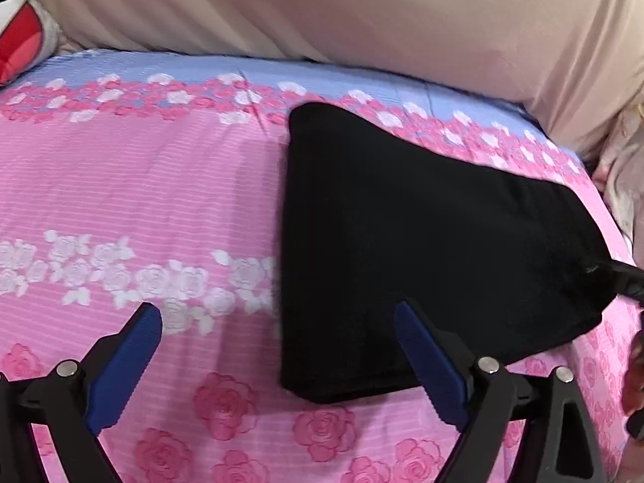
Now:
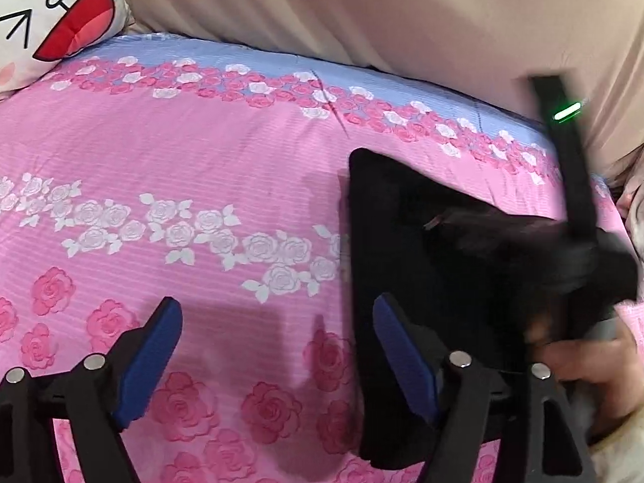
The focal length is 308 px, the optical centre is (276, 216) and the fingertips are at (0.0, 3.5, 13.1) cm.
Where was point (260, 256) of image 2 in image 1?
[152, 291]
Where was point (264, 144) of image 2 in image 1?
[171, 162]
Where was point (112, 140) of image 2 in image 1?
[28, 175]
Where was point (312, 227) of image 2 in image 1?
[210, 254]
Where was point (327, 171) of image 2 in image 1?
[237, 185]
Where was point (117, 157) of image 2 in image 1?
[29, 194]
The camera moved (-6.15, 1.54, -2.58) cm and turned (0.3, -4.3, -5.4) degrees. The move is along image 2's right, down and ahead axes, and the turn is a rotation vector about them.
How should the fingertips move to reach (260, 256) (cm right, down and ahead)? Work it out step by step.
Same point in image 1: (152, 291)
Lens distortion: too large to triangulate
Depth by eye: about 22.3 cm
Right of the camera = (x - centre x) * depth / focal length = (260 - 276) * 22.3 / 308 = -1.2 cm
Down from the camera = (y - centre y) * depth / focal length = (256 - 216) * 22.3 / 308 = 2.9 cm
Offset = (right, down, depth) - fingertips = (-1.2, 2.9, 22.3) - (0.0, 3.5, 13.1) = (-1.2, -0.6, 9.2) cm
Between the fingers? no
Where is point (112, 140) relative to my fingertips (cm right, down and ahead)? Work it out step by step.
Same point in image 1: (28, 175)
Lens distortion: too large to triangulate
Depth by eye: about 28.8 cm
Right of the camera: about -17.4 cm
Down from the camera: about -8.1 cm
Offset = (right, down, depth) - fingertips = (-17.4, -8.1, 28.8) - (0.0, 3.5, 13.1) = (-17.4, -11.6, 15.7) cm
Between the fingers? no
